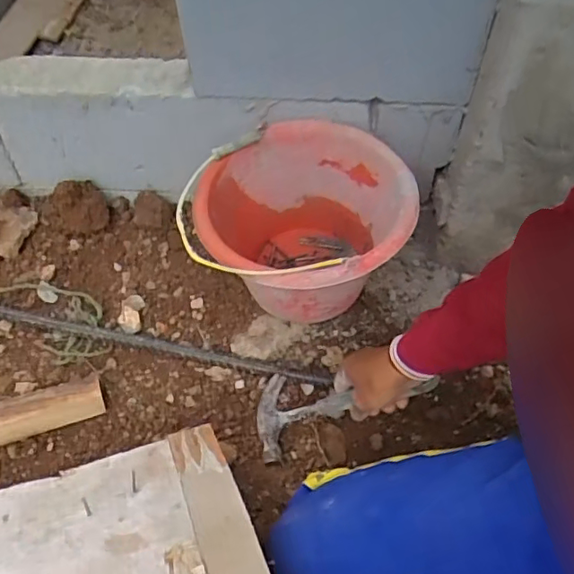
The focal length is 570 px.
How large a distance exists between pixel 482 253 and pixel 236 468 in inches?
20.73

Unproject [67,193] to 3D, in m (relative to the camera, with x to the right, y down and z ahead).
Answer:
(-0.363, -0.155, 0.947)

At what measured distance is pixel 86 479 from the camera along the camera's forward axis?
65.1 cm

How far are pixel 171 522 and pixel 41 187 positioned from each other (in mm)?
708

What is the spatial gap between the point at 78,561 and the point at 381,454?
16.98 inches

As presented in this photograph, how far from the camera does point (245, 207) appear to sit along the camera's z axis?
0.908 metres

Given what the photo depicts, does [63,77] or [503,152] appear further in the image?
[63,77]

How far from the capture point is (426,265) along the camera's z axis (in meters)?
1.021

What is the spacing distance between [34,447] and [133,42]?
150.5cm

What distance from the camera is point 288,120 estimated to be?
32.81 inches

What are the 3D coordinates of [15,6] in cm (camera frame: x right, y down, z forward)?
(-77.6, -80.2, 163.7)

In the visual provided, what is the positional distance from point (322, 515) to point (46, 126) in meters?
0.729

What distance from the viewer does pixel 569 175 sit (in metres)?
0.826

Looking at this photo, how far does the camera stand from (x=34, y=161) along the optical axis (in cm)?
98.6

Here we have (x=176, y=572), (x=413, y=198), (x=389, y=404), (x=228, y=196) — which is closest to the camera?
(x=176, y=572)

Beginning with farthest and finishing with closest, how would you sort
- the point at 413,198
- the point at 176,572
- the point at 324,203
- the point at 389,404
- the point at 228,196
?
the point at 324,203 → the point at 228,196 → the point at 413,198 → the point at 389,404 → the point at 176,572

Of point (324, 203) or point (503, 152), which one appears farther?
point (324, 203)

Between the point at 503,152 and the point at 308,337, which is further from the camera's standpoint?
the point at 308,337

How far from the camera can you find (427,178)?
0.968 m

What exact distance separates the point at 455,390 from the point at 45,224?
754mm

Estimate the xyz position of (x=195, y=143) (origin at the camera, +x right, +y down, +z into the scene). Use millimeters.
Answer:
(-151, -238, 951)

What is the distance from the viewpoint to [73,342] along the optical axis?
0.868 metres
